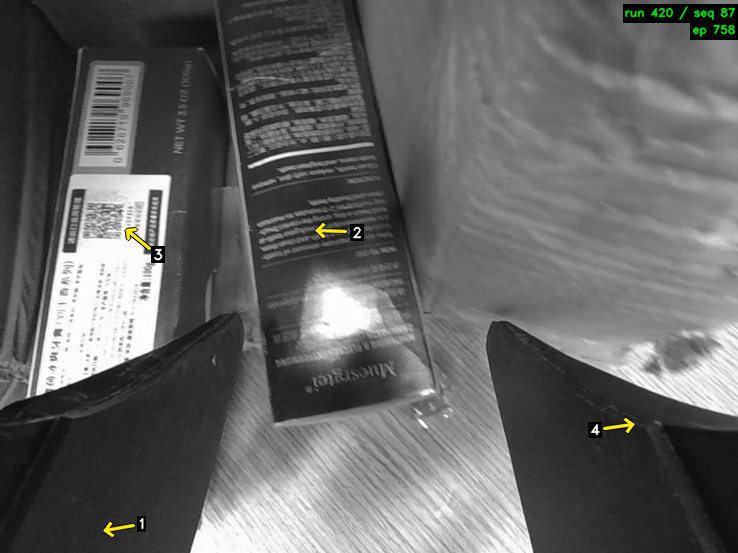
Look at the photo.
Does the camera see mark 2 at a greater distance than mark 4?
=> Yes.
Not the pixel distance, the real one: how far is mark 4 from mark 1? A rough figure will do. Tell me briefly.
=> About 88 mm.
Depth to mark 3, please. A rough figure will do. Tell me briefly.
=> The camera is 158 mm from mark 3.
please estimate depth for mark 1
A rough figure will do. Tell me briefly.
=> I'd say 77 mm.
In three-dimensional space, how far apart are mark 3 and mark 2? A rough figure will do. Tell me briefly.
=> ~67 mm
